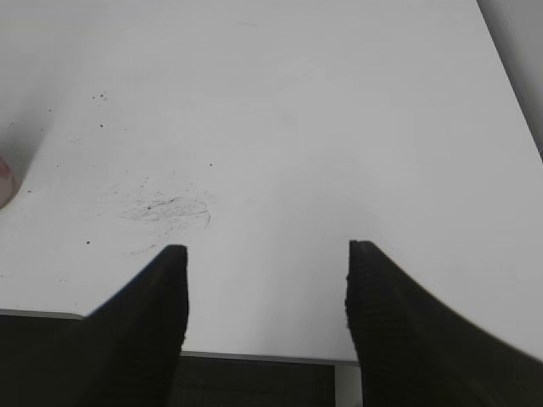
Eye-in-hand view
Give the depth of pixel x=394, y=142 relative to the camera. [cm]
About 46.3 cm.
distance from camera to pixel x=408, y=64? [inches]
About 21.2 in.
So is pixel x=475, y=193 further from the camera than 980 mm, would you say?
No.
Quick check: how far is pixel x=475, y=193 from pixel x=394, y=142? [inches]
About 3.9 in.
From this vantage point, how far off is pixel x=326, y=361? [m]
About 0.334 m.
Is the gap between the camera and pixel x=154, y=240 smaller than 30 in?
Yes.
